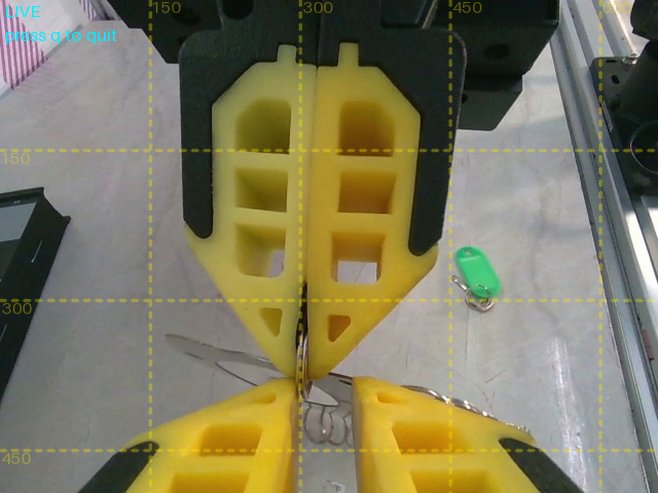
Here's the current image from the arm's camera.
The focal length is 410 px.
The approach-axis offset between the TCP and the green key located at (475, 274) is 19 centimetres.
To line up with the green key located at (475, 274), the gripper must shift right.
